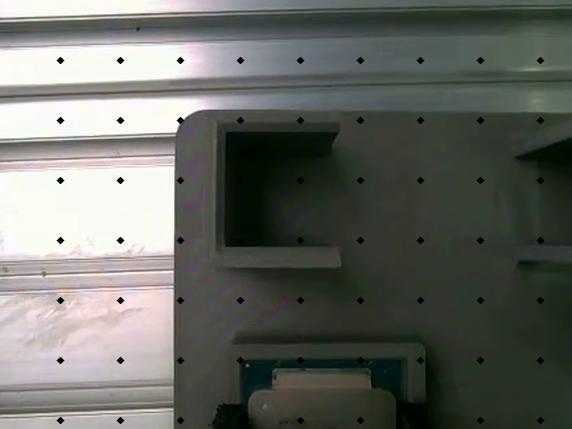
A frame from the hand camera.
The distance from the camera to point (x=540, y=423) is 6.5 inches.
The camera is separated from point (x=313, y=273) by 6.5 inches.
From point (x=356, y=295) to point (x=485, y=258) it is 1.7 inches.
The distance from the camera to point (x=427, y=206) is 6.5 inches.
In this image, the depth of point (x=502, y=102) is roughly 6.9 inches.
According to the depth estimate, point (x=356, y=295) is 6.5 inches from the camera.
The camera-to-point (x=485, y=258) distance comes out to 6.5 inches.
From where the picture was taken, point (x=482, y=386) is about 6.5 inches away.
